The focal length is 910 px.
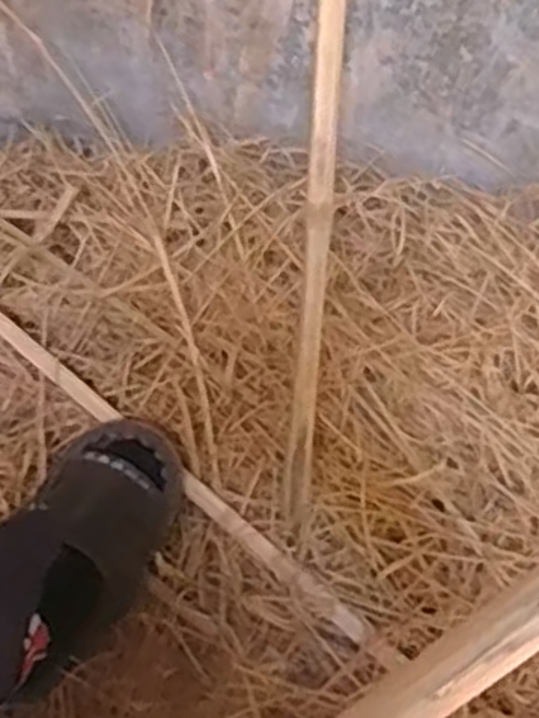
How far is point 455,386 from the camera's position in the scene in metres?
0.891

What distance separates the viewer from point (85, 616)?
2.874ft

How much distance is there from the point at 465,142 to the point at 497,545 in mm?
398

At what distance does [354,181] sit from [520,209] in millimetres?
171

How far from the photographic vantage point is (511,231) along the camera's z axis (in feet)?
2.948

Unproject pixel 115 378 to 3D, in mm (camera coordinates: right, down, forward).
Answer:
(-162, 20, 955)

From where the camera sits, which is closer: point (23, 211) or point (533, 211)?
point (533, 211)

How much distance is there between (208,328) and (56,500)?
230 millimetres

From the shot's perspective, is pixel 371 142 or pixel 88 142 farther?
pixel 88 142

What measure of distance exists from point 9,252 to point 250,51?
1.152 ft

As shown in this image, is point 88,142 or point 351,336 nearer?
point 351,336

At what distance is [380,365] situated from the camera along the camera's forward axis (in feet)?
2.924

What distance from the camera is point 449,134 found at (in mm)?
901

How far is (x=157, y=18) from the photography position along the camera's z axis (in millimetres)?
887

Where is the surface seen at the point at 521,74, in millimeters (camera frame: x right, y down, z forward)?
(228, -258, 819)

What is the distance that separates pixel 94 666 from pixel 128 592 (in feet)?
0.248

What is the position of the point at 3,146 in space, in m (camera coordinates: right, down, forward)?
(-0.316, -0.253, 1.075)

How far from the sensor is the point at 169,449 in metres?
0.913

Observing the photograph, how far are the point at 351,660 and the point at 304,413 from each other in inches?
9.27

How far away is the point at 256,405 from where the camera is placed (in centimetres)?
92.2

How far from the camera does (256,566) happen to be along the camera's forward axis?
895 mm
